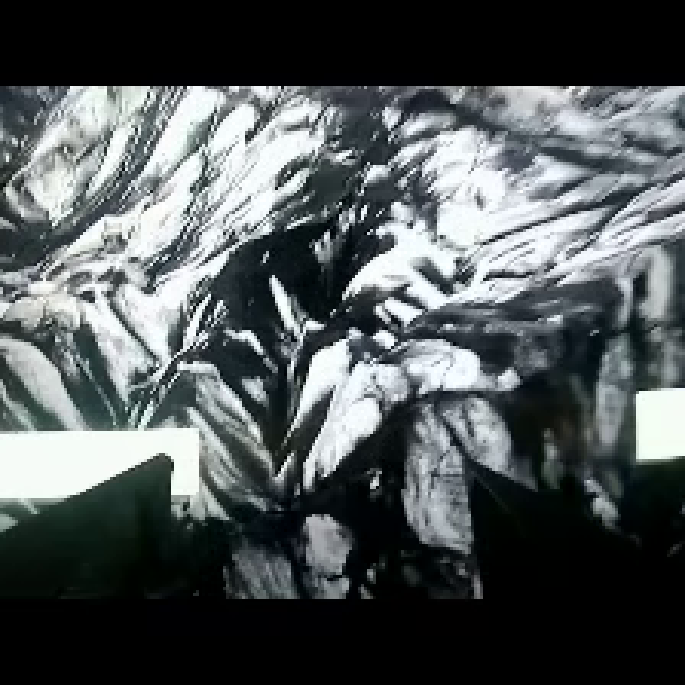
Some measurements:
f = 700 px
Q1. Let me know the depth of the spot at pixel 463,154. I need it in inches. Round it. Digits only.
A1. 14

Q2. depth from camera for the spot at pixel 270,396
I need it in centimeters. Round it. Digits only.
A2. 38

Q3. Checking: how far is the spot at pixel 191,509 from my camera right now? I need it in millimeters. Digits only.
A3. 388

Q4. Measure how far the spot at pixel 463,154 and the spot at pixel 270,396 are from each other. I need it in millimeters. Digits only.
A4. 158

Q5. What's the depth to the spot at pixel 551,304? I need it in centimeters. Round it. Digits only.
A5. 36

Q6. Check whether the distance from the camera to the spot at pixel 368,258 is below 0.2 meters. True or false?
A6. false

